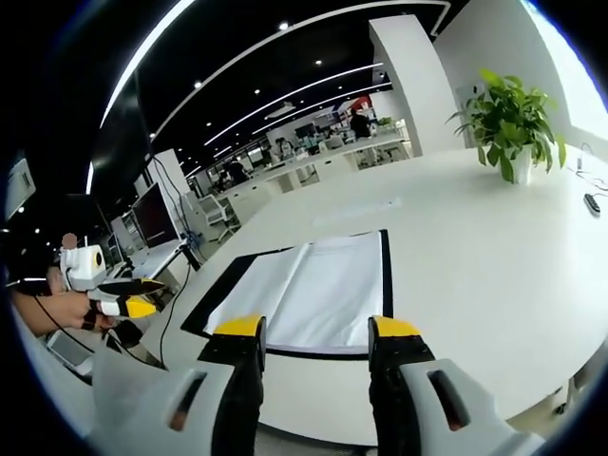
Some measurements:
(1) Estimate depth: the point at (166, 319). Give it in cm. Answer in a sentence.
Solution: From the look of it, the point at (166, 319) is 44.4 centimetres from the camera.
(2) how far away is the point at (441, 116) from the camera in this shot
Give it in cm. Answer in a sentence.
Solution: From the lens, the point at (441, 116) is about 193.2 centimetres away.
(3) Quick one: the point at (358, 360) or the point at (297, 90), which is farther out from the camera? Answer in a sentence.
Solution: Of the point at (297, 90) and the point at (358, 360), the one with the larger depth is the point at (297, 90).
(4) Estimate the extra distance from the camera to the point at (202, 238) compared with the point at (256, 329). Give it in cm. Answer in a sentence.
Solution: The depth of the point at (202, 238) exceeds that of the point at (256, 329) by 338.4 centimetres.
